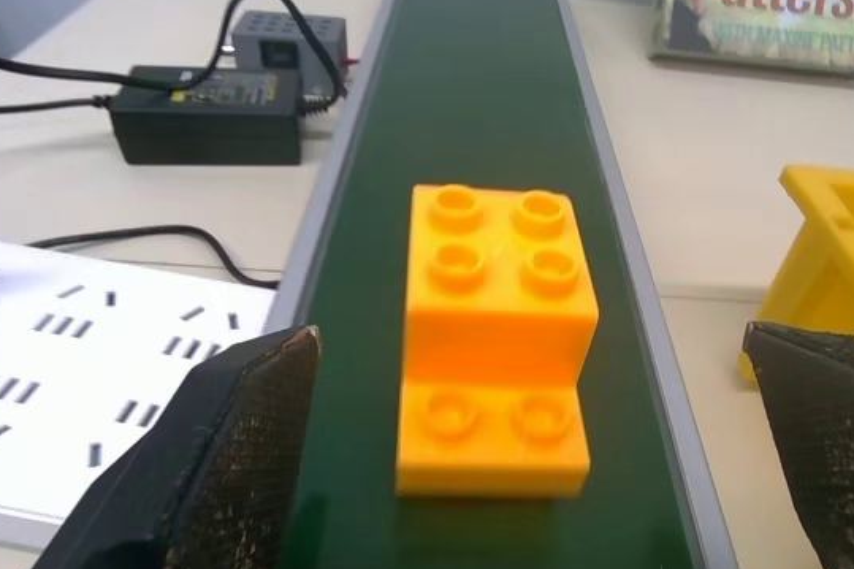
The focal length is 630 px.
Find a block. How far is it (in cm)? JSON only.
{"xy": [496, 335], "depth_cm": 10.5}
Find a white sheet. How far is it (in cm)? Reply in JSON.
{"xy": [70, 366], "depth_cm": 19.0}
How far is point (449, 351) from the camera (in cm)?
10.8
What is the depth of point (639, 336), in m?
0.15
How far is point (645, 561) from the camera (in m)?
0.11
